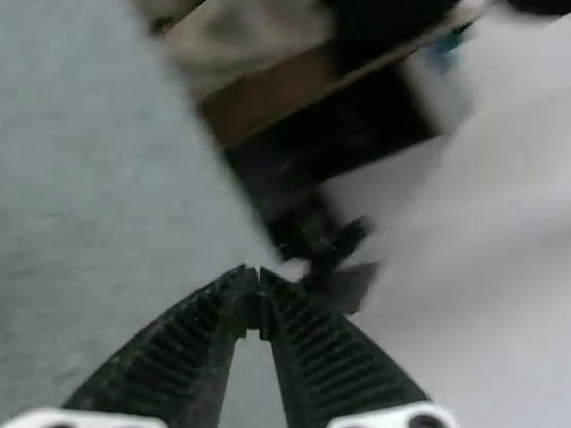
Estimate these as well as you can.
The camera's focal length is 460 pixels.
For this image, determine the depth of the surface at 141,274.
44.5 cm.
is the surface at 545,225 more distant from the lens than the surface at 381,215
No.
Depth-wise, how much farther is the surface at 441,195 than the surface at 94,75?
73.2 cm.
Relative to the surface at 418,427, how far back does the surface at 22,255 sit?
29.4 cm.
